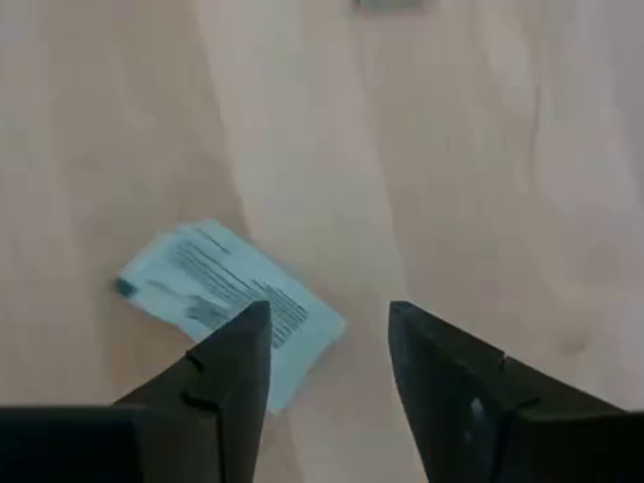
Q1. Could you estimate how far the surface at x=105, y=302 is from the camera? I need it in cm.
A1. About 11.6 cm.

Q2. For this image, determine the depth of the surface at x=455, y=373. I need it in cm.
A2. About 7.4 cm.

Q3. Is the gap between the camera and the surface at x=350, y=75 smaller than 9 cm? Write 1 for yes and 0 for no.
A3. 0

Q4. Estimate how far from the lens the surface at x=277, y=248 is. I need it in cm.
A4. About 12.9 cm.

